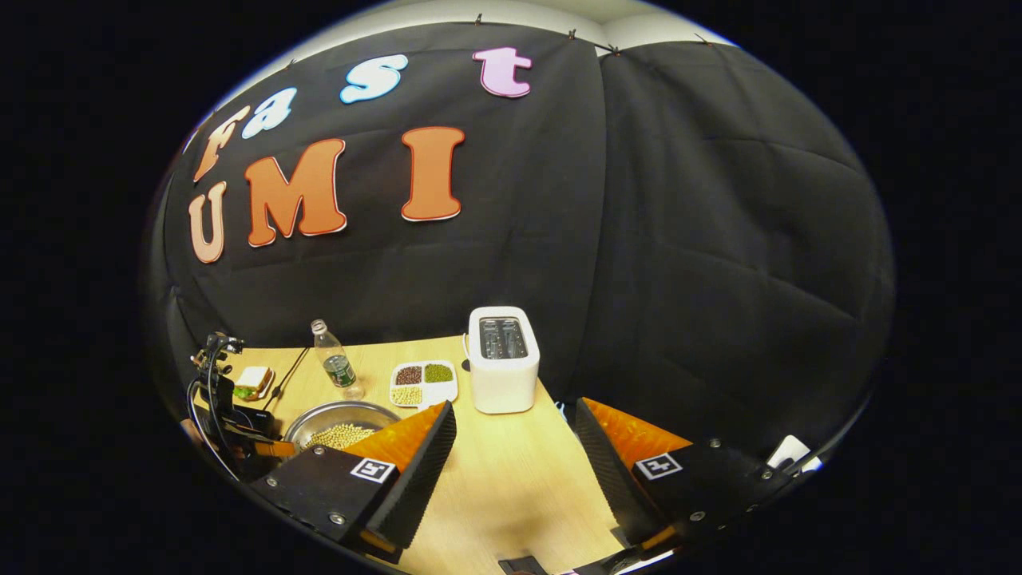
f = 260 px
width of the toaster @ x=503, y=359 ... 11.8cm
